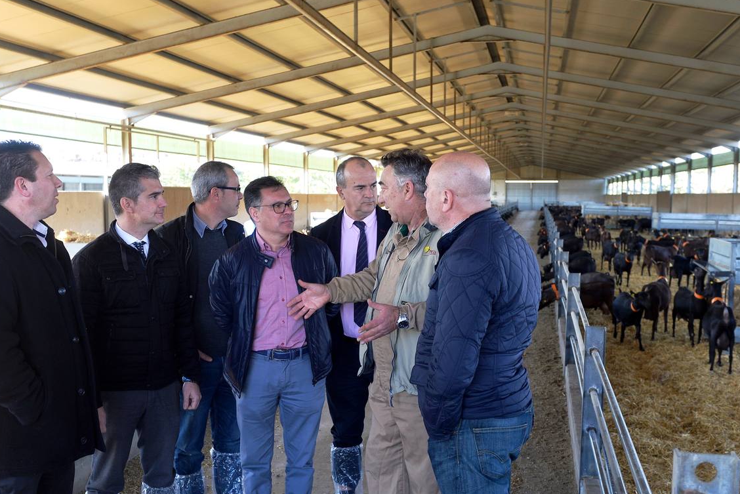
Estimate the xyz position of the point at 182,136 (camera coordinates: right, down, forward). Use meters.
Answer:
(-4.94, -2.91, 16.63)

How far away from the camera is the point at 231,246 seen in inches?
141

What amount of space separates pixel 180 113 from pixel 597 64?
10.1 meters

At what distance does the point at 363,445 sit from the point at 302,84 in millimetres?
12436

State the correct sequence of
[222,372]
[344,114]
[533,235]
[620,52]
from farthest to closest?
1. [533,235]
2. [344,114]
3. [620,52]
4. [222,372]

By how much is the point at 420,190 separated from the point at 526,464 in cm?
246

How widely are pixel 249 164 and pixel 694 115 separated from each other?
13824 mm

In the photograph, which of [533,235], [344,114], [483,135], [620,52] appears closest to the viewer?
[620,52]

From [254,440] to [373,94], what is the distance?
49.3ft

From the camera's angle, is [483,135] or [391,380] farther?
[483,135]

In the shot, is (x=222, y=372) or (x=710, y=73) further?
(x=710, y=73)

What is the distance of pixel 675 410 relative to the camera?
564 centimetres

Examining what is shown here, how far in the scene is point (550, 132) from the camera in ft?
102

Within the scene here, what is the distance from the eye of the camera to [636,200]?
121 feet

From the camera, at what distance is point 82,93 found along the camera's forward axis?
12578 millimetres

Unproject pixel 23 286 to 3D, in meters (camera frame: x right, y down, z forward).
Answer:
(-1.26, 0.14, 2.27)

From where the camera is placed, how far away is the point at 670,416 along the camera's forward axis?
550 cm

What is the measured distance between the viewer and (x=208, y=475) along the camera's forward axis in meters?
4.15

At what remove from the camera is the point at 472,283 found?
2098 mm

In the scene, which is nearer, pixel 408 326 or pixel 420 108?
pixel 408 326

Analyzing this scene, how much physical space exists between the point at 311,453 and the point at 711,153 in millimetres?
28384

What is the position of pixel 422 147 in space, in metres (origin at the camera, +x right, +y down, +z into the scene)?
(2.73, -5.21, 33.79)

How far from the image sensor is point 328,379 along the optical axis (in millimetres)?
3522
